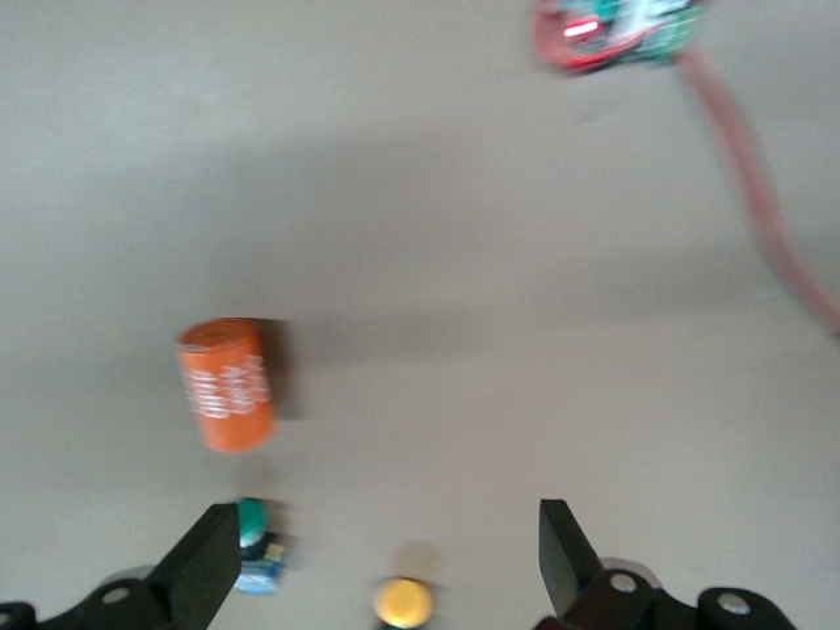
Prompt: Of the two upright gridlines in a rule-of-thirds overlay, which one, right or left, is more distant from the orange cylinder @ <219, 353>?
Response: right

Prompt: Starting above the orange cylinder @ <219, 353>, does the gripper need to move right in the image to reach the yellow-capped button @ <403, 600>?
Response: yes

